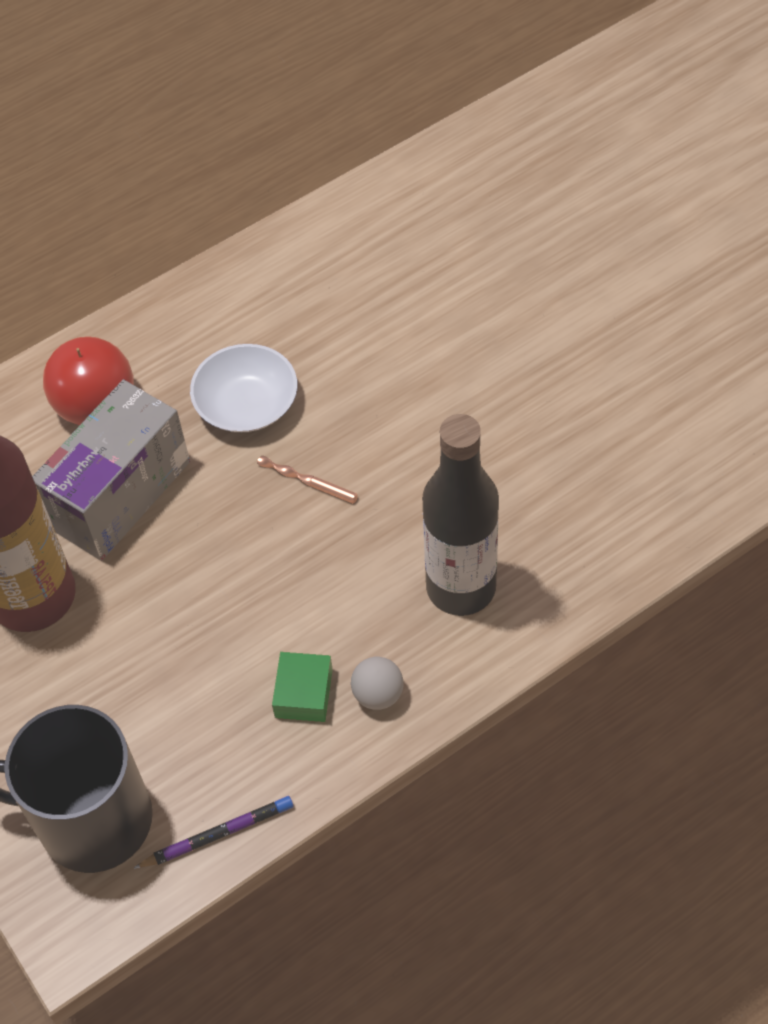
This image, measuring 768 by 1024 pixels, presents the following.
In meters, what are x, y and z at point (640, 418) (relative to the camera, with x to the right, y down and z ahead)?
(0.231, -0.084, 1.489)

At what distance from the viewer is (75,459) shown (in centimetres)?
139.3

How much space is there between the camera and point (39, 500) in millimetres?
1300

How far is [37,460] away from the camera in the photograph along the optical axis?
1492 millimetres

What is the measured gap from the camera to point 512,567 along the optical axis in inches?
55.63

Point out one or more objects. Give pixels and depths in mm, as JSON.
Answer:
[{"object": "bottle", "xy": [460, 523], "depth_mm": 1268}]

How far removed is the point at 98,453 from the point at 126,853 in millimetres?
337

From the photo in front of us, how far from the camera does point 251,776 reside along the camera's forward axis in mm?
1322

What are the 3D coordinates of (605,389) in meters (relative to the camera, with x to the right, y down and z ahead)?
(0.202, -0.112, 1.507)

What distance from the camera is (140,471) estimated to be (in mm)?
1413

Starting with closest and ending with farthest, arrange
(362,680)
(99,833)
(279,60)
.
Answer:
(99,833), (362,680), (279,60)

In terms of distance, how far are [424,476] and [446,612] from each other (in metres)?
0.139

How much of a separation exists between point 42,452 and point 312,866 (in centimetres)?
80.4

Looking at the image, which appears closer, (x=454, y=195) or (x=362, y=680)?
(x=362, y=680)

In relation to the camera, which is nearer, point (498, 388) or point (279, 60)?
point (498, 388)

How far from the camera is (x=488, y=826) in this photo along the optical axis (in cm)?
210.4

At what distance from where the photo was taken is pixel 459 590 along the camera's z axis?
1.353 metres

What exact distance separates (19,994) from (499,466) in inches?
39.29
